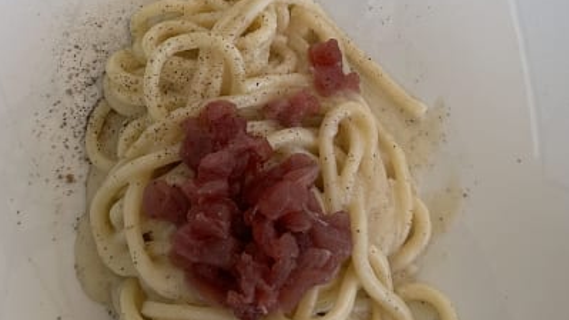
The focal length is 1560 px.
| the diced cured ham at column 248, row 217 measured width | 64mm |
